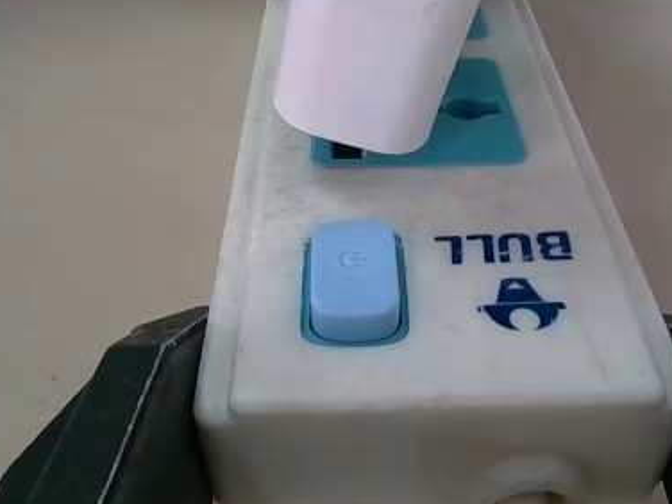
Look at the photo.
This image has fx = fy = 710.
In this picture, how far from the camera is the power strip at (433, 322)?
8.3 cm
Tell me the distance between point (367, 138) and the power strip at (433, 322).
2.9 cm
Can you measure point (338, 494) to point (515, 115)?
6.6 cm
What's the distance to point (338, 494) from the camera position?
8.4 cm
Please tell me whether point (515, 115) or point (256, 481) is farther from the camera.
point (515, 115)
What's the camera depth reading for point (565, 372)?
7.7 cm
Where along the depth axis is point (281, 378), counting from the camera?
7.8 cm
